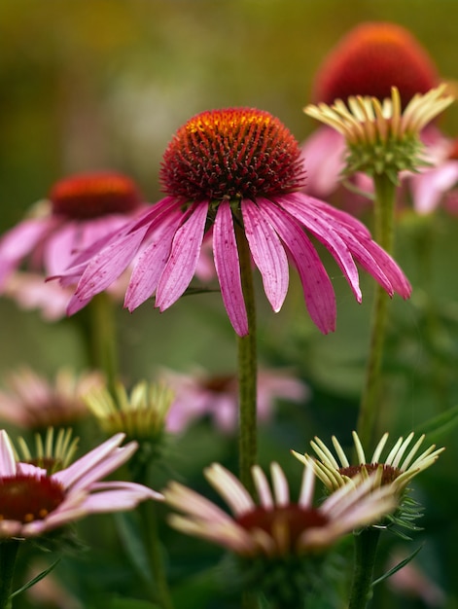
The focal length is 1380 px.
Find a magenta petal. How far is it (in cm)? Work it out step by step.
Location: (229, 268)
Edges: (220, 204), (239, 336)
Apparent size = √((239 - 220)² + (336 - 204)²) = 133 px
Actual size ≈ 3.1 cm
Depth = focal length × actual size / apparent size = 1380 × 3.1 / 133 = 32.2 cm
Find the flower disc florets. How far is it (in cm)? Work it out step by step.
Location: (231, 157)
Edges: (162, 162), (299, 152)
Apparent size = √((299 - 162)² + (162 - 152)²) = 137 px
Actual size ≈ 3.5 cm
Depth = focal length × actual size / apparent size = 1380 × 3.5 / 137 = 35.3 cm
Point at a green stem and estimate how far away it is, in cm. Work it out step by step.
Location: (378, 313)
Edges: (367, 447), (386, 177)
Apparent size = √((386 - 367)² + (447 - 177)²) = 271 px
Actual size ≈ 7.1 cm
Depth = focal length × actual size / apparent size = 1380 × 7.1 / 271 = 36.2 cm
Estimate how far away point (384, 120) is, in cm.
36.9
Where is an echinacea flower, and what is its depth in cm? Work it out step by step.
Location: (233, 201)
Edges: (76, 260), (362, 225)
Apparent size = √((362 - 76)² + (260 - 225)²) = 288 px
Actual size ≈ 7.0 cm
Depth = focal length × actual size / apparent size = 1380 × 7.0 / 288 = 33.5 cm
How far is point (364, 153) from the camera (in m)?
0.370
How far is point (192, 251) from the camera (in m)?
0.325
